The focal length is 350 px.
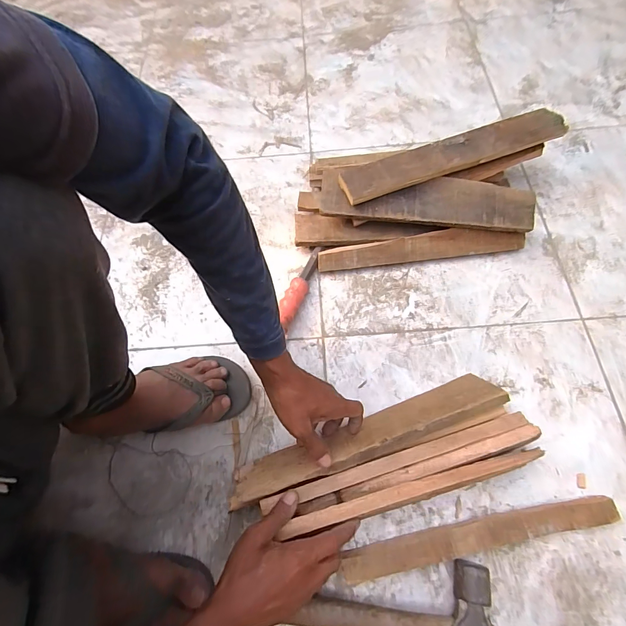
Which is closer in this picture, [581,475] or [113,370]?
[113,370]

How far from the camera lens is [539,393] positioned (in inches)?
20.01

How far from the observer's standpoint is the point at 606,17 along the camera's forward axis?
0.863m

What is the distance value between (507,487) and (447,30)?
3.289 feet

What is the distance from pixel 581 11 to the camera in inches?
34.59

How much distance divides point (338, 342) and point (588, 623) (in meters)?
0.440

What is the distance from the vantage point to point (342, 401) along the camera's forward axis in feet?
1.389

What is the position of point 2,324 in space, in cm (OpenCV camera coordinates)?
(-15.9, 0.6, 18.1)

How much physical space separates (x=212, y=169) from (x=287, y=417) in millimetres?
250

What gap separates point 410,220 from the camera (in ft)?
1.840

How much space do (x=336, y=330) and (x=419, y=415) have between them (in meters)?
0.180

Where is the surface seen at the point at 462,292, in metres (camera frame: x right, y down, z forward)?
(0.244, -0.034, 0.579)

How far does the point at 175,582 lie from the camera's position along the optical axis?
408 millimetres

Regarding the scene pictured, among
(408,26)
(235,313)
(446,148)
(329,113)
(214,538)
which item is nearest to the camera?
(235,313)

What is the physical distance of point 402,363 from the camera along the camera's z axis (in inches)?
21.10

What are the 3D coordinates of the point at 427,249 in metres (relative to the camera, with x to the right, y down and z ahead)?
(0.189, -0.106, 0.586)

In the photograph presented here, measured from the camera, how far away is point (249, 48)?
89.2 cm

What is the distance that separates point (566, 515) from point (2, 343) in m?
0.577

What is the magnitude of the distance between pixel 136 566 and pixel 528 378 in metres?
0.569

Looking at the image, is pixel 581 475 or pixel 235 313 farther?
pixel 581 475

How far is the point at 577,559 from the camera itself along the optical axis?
0.428m

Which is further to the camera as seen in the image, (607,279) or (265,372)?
(607,279)

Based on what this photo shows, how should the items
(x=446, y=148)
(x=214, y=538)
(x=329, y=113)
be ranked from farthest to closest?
1. (x=329, y=113)
2. (x=446, y=148)
3. (x=214, y=538)
